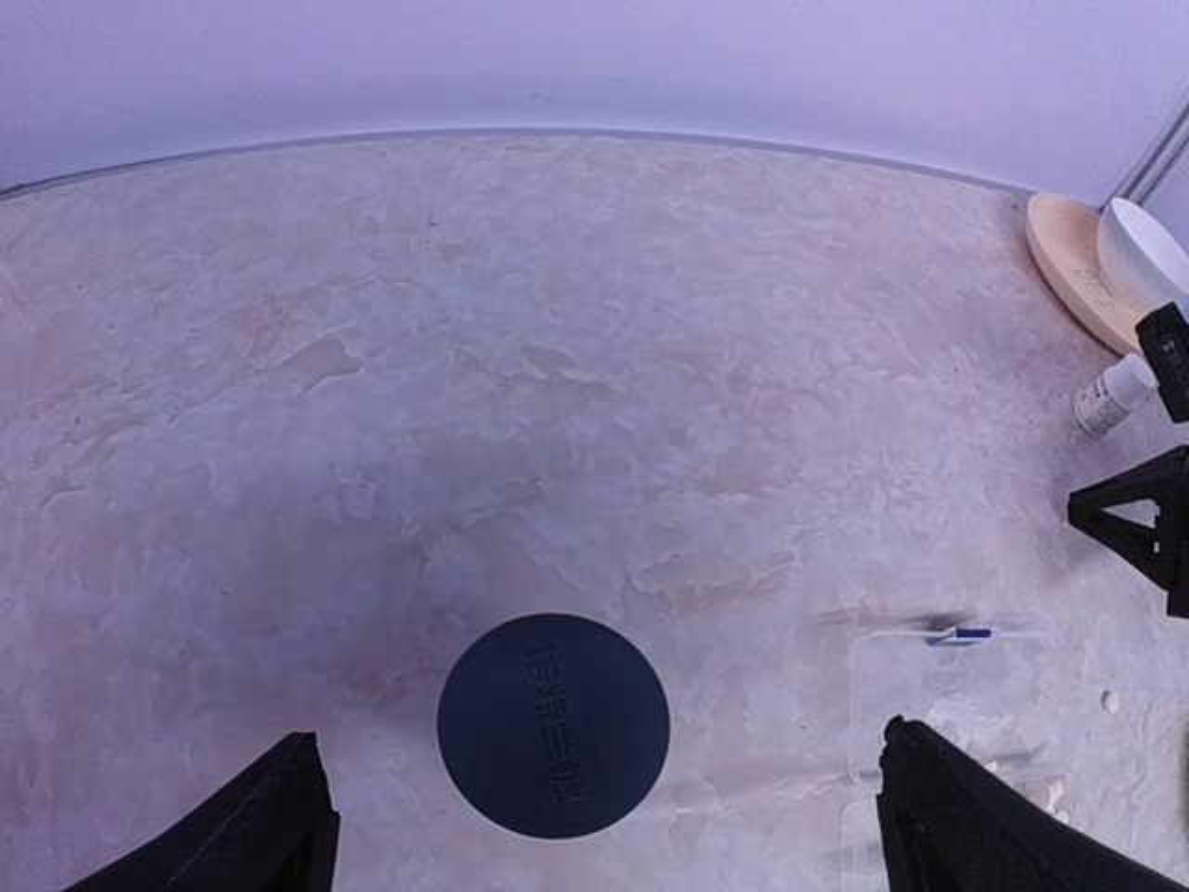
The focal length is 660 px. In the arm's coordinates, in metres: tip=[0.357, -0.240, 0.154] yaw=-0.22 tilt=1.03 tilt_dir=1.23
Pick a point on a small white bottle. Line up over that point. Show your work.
Small white bottle: at (1124, 385)
Spot straight below the gripper: (570, 783)
Error right in the picture ≈ 0.365 m
Error up in the picture ≈ 0.195 m
Picture right, in the arm's axes = (cos(yaw), sin(yaw)) = (cos(-0.22), sin(-0.22)) = (0.976, -0.218)
Picture up, in the arm's axes = (-sin(yaw), cos(yaw)) = (0.218, 0.976)
Move = error right × picture right + error up × picture up = 0.365 × (0.976, -0.218) + 0.195 × (0.218, 0.976) = (0.399, 0.111) m
New position = tip + move = (0.357, -0.240) + (0.399, 0.111) = (0.756, -0.129) m
Length of the move = √(0.399² + 0.111²) = 0.414 m
Lined up to begin with (within 0.02 m)? 0.414 ≥ 0.02, so no
